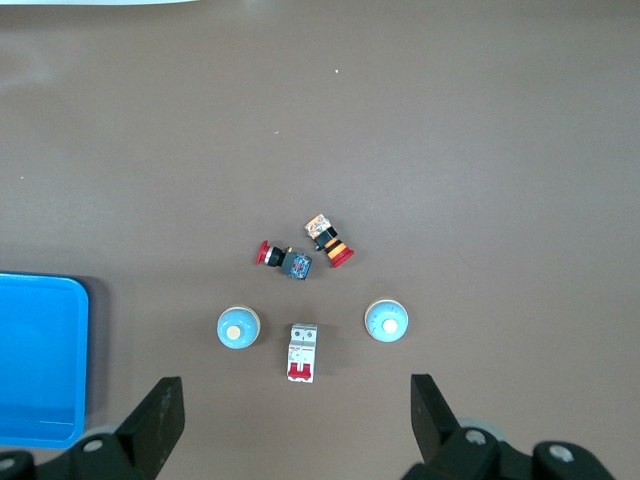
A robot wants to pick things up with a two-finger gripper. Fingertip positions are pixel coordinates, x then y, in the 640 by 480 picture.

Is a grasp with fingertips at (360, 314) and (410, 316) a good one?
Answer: Yes

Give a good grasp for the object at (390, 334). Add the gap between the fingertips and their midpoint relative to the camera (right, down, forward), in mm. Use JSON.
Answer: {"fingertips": [[361, 330], [410, 305]], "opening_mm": 82, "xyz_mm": [94, 115, 578]}

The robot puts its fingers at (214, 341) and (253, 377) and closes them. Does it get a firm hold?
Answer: No

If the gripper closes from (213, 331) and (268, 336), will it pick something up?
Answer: Yes

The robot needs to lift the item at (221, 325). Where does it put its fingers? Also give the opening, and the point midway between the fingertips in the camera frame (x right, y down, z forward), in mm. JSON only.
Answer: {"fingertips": [[222, 306], [260, 344]], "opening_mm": 80, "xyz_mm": [-122, 126, 580]}

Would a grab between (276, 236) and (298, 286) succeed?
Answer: Yes

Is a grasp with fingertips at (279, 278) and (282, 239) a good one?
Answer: Yes

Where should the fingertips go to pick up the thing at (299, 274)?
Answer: [[279, 275], [293, 240]]

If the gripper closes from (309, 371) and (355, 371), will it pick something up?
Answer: No

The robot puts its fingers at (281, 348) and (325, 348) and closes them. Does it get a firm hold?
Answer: Yes

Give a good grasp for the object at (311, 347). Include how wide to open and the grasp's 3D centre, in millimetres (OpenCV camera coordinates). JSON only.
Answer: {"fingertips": [[283, 349], [323, 351]], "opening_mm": 57, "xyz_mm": [-27, 157, 558]}

